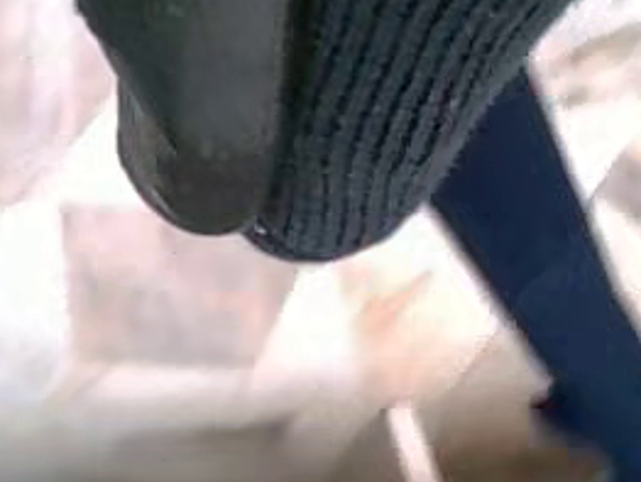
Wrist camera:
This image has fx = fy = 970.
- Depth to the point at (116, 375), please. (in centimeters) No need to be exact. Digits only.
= 121
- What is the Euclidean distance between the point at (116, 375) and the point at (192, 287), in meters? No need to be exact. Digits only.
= 0.17
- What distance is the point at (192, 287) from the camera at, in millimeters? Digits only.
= 1142
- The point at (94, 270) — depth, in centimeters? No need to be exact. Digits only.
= 109
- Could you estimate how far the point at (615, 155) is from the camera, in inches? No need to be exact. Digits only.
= 46
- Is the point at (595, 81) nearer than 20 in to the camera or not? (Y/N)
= N
